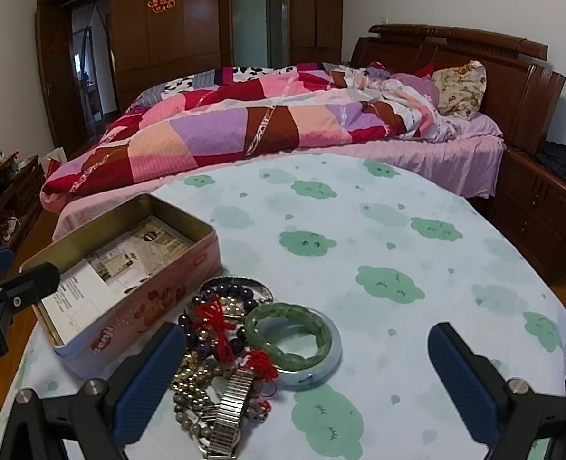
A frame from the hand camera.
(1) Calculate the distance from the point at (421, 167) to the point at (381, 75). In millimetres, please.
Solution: roughly 1113mm
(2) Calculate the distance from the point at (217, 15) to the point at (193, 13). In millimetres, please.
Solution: roughly 269mm
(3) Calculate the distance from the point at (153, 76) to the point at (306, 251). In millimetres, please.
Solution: roughly 3139mm
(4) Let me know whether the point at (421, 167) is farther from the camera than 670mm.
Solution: yes
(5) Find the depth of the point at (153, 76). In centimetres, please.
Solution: roughly 256.7cm
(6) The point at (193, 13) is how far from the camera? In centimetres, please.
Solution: roughly 231.0cm
